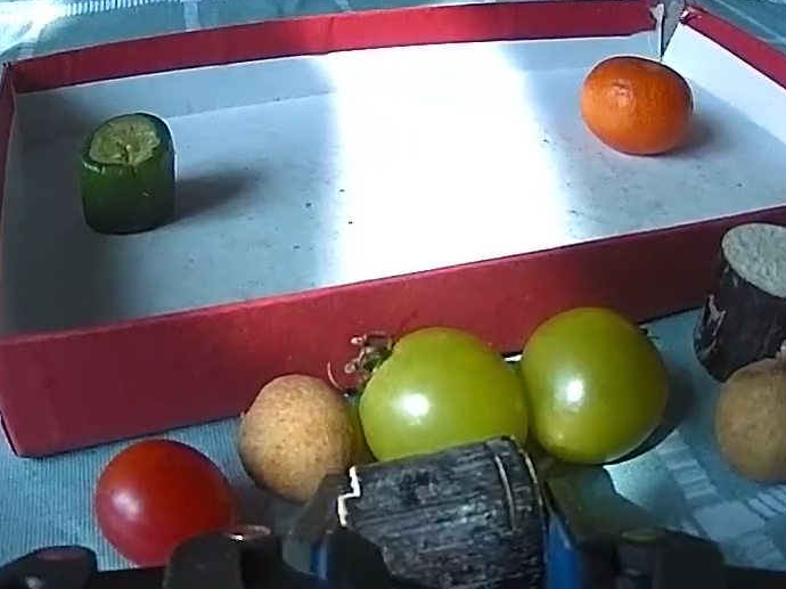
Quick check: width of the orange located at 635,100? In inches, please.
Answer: 1.7 inches
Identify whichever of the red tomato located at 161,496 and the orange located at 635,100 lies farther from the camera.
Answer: The orange
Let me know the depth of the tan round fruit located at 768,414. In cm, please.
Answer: 17.7 centimeters
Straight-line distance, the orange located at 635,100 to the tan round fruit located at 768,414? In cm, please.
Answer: 16.6 centimeters
